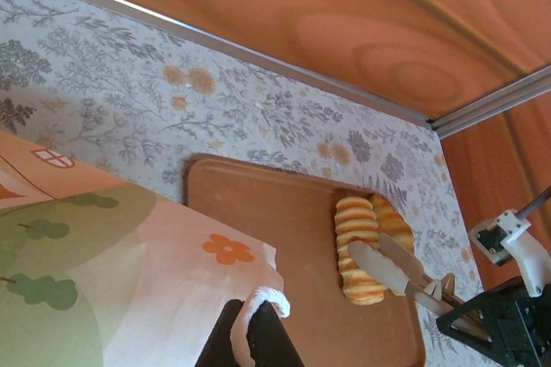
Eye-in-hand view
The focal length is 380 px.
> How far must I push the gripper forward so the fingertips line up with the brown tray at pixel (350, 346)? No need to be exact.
About 27 cm
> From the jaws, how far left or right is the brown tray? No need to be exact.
14 cm to the right
